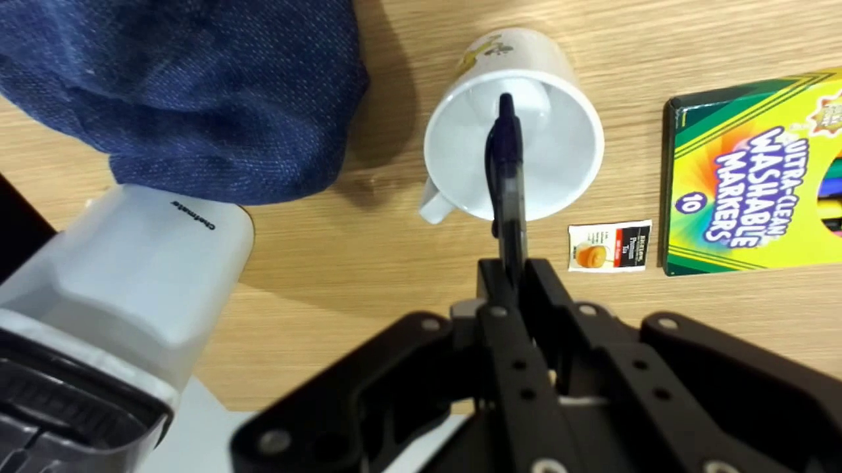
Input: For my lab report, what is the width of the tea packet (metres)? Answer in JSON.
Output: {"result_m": 0.063}
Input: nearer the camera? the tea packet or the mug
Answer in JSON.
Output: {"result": "mug"}
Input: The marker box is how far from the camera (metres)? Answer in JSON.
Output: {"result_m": 0.341}
